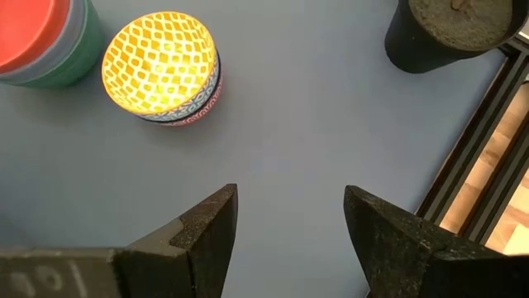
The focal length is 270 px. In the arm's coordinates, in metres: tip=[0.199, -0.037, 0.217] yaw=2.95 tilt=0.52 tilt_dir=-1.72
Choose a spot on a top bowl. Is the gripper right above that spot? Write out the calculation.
Top bowl: pixel (160, 55)
Spot straight below the gripper: (281, 194)
Gap right in the picture ≈ -0.128 m
Gap up in the picture ≈ 0.146 m
Picture right, in the arm's axes = (cos(yaw), sin(yaw)) = (cos(2.95), sin(2.95)) = (-0.982, 0.190)
Picture up, in the arm's axes = (-sin(yaw), cos(yaw)) = (-0.190, -0.982)
Move = gap right * picture right + gap up * picture up = -0.128 * (-0.982, 0.190) + 0.146 * (-0.190, -0.982) = (0.098, -0.168) m
New position = tip + move = (0.199, -0.037) + (0.098, -0.168) = (0.297, -0.205) m
Distance to move = sqrt(0.098^2 + (-0.168)^2) = 0.194 m
Lined up (within 0.02 m)? 0.194 >= 0.02, so no
